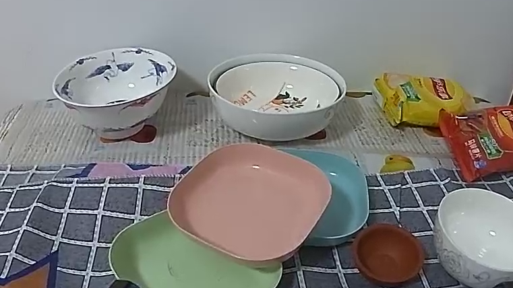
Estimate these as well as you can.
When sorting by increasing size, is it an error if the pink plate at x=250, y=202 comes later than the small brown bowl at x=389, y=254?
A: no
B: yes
A
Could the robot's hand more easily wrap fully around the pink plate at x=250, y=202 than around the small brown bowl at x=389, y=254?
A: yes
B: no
B
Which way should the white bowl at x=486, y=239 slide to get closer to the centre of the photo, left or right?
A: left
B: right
A
